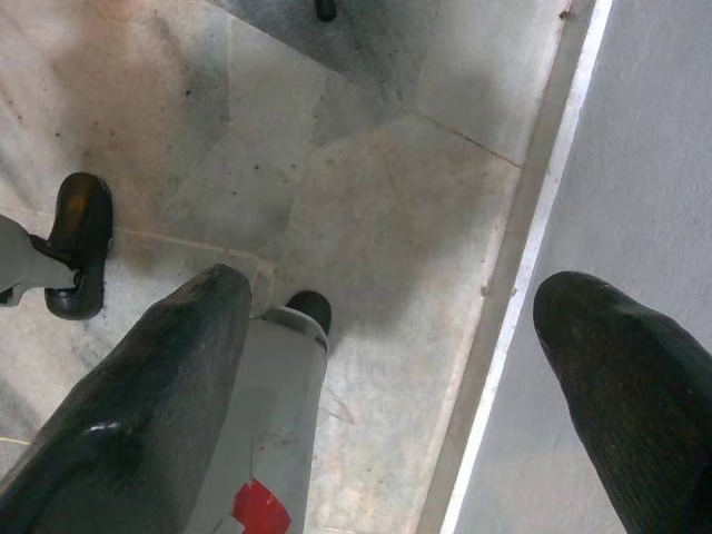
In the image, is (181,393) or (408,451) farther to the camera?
(408,451)

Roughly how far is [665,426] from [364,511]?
67.7 cm

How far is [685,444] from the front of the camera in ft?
0.198

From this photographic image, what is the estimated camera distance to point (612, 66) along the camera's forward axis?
0.493 meters

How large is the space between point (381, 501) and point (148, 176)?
559 mm

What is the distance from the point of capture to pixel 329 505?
647mm

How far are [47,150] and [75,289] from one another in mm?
193

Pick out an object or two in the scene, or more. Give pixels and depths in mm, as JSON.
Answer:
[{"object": "white baseboard", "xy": [524, 289], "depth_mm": 546}]

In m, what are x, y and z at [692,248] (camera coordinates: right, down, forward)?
(0.235, -0.009, 0.314)

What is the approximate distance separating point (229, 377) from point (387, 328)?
54.8 centimetres

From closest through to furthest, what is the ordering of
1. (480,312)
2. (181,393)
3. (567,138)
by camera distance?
(181,393) → (567,138) → (480,312)

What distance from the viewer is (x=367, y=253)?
620 mm

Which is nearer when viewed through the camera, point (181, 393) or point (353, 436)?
point (181, 393)

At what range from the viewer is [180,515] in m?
0.069

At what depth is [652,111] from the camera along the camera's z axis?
0.405 metres

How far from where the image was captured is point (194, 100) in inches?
23.59

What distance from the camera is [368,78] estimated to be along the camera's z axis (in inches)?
23.78

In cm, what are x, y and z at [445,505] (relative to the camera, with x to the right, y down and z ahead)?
(11.6, 31.6, 58.4)
